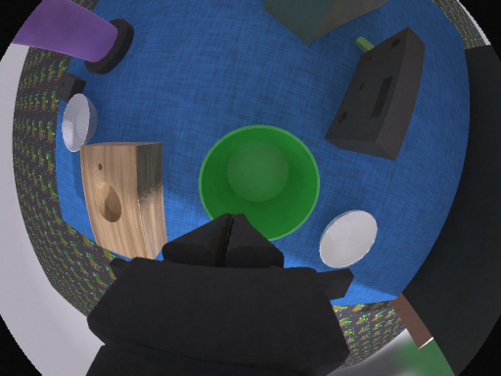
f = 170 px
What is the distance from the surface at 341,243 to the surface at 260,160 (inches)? ~6.2in
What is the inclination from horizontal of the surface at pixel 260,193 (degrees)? ~0 degrees
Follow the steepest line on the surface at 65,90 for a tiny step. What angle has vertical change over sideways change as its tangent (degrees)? ~1 degree
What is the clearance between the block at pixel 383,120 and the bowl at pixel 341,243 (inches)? ~2.6in
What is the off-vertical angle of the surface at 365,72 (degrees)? ~0 degrees
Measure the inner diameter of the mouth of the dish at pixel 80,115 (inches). ~3.2in
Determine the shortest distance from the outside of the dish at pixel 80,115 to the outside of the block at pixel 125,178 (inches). ~0.8in
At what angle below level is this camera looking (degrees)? ~73 degrees
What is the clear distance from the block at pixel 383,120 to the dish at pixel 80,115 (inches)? ~11.3in
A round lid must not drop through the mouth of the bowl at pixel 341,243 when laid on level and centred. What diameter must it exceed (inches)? ~3.1in
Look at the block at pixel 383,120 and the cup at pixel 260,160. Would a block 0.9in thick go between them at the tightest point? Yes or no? yes
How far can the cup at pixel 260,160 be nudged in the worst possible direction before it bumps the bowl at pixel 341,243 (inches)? ~2.2in
